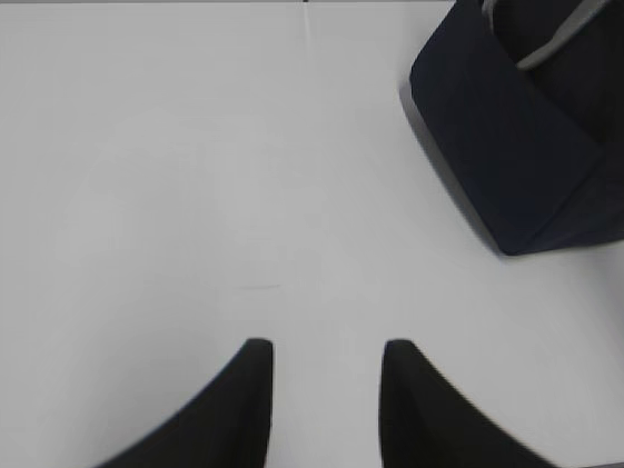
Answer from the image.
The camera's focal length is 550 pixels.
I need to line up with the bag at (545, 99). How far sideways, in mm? 154mm to the right, roughly.
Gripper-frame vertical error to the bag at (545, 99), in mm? Go 31mm up.
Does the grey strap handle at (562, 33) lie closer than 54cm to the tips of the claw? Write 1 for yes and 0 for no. 1
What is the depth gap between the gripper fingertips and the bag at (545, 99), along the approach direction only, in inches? About 11.9in along the axis.
